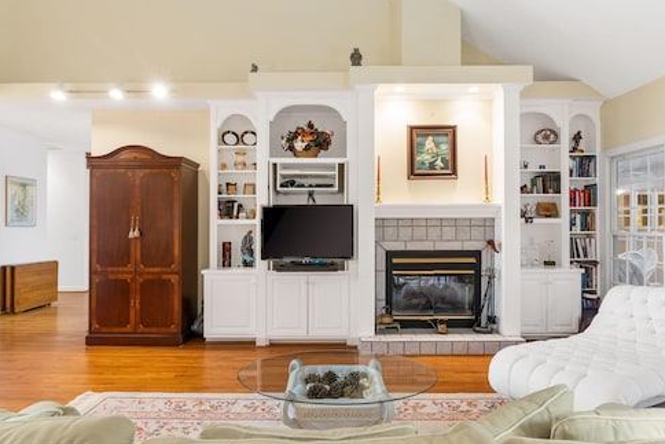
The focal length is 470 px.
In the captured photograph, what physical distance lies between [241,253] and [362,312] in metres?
1.57

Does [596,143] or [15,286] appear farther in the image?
[15,286]

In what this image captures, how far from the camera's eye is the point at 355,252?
15.7ft

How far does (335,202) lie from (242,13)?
8.15 ft

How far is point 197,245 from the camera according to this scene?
5.56m

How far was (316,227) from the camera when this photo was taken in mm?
4761

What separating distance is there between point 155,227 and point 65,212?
495 centimetres

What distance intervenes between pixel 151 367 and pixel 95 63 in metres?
3.55

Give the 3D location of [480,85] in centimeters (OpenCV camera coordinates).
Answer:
(147, -135, 463)

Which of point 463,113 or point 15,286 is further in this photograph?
point 15,286

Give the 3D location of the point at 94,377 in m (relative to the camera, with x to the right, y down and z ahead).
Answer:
(-1.99, 1.30, 3.89)

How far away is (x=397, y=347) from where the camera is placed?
452 cm

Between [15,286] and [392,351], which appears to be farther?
[15,286]

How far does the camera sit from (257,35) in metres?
5.42

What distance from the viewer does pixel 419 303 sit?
5.05m

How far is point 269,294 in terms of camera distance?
4868mm

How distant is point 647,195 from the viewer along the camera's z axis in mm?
4699

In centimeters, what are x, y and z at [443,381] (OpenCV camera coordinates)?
(90, 129, 381)

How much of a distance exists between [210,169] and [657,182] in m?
4.54

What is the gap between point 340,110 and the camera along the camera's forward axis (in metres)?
4.87

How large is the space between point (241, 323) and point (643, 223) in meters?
4.26
